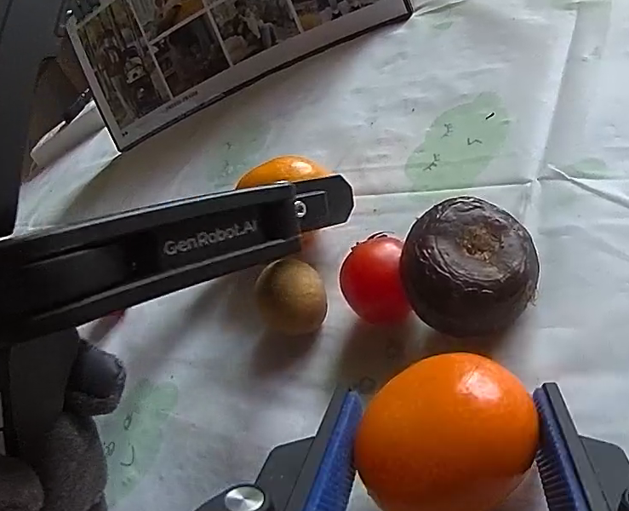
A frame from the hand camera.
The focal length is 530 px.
The extra depth of the surface at 287,198 over the surface at 591,490 is 0.06 m.
The extra depth of the surface at 158,202 over the surface at 39,378 is 0.23 m.
The extra depth of the surface at 204,24 over the surface at 273,320 is 0.21 m.
The distance from the camera to the surface at 329,496 is 0.09 m.
